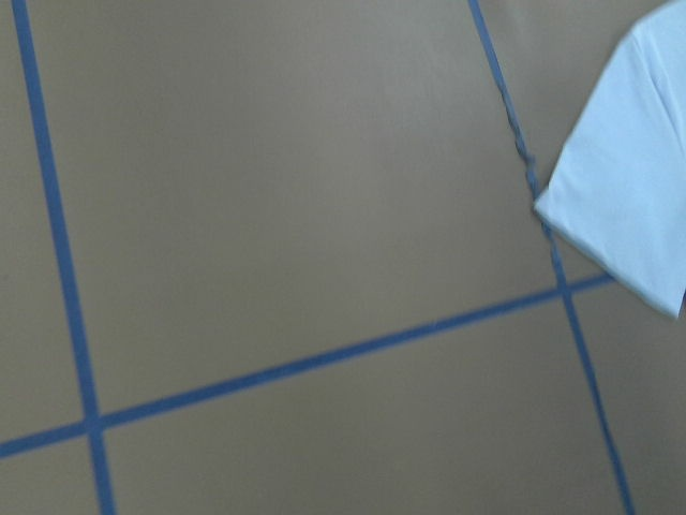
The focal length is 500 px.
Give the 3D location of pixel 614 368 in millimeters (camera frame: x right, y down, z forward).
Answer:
(249, 99, 458)

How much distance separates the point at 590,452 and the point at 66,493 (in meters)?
0.413

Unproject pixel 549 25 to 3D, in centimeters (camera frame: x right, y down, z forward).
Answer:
(21.0, -24.0, 50.8)

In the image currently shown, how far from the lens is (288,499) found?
1.186 feet

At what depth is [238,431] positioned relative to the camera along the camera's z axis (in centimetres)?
35.9

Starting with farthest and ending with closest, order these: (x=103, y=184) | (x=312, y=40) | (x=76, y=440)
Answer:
(x=312, y=40) > (x=103, y=184) > (x=76, y=440)

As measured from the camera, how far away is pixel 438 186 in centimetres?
44.0

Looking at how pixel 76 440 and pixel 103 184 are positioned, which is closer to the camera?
pixel 76 440

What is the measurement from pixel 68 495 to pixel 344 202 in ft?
0.933

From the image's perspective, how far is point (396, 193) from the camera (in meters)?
0.427

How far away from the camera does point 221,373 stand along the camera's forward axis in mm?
363

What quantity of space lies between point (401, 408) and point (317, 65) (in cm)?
29.3

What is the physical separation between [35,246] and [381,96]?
29.6cm

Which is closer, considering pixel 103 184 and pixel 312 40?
pixel 103 184

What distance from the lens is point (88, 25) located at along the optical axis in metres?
0.378

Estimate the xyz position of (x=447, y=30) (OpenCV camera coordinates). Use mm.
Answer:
(98, -217, 470)

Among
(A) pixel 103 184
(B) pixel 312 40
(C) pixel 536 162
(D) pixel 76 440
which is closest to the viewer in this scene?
(D) pixel 76 440

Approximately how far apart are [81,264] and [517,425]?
365mm

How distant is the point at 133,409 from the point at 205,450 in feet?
0.187

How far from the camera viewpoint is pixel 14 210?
13.49 inches

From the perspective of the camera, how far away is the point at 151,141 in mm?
377

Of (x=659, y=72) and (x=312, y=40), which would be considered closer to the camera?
(x=312, y=40)

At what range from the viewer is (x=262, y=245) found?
38.7 cm
